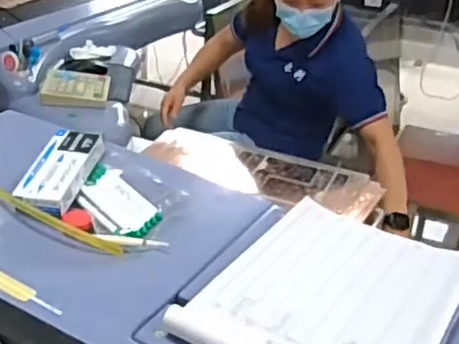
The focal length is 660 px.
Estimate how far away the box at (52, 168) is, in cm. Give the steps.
Edges: (88, 132), (35, 207)
True span ≈ 12.2 cm
Span in the image = √((88 - 35)² + (207 - 132)²) = 92 px
Distance = focal length · true span / span in the image = 660 · 12.2 / 92 = 87.5 cm
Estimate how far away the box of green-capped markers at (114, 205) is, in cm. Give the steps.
Edges: (88, 179), (145, 237)
True span ≈ 10.6 cm
Span in the image = √((145 - 88)² + (237 - 179)²) = 81 px
Distance = focal length · true span / span in the image = 660 · 10.6 / 81 = 86.4 cm
